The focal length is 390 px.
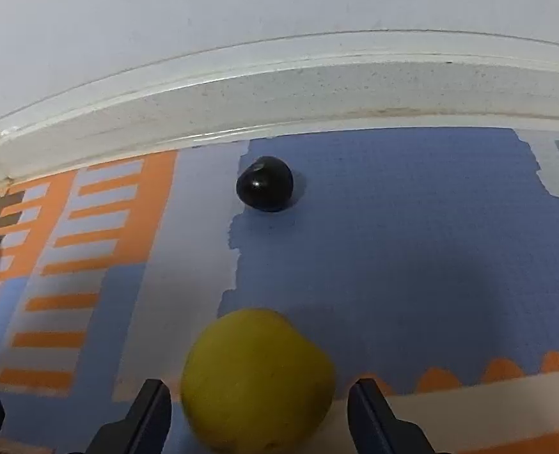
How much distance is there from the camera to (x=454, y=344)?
5.68 inches

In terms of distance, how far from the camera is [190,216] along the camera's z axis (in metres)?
0.224

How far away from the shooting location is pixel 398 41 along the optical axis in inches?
9.97

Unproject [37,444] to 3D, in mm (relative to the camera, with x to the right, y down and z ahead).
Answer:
(-108, 93, 131)

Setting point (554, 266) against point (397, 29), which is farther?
point (397, 29)

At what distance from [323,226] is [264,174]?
0.041 m

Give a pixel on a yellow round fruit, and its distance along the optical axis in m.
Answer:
(256,385), 0.100 m

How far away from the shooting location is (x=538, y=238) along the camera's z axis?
17.7 centimetres

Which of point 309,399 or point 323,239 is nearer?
point 309,399

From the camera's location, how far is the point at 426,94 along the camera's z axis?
266 millimetres

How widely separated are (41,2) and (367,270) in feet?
0.965

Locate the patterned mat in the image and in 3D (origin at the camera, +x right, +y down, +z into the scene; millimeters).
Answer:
(445, 250), at (81, 10, 180)

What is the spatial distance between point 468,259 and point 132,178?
0.713 ft

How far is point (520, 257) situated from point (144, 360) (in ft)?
0.610

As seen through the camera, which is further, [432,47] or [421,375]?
[432,47]

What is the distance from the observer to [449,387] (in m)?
0.131

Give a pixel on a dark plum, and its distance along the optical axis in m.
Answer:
(265, 184), 0.205 m

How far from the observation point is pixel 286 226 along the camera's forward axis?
20.6cm

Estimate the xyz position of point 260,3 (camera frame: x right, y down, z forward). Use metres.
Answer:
(-0.011, -0.155, 0.241)

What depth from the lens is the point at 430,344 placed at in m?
0.146
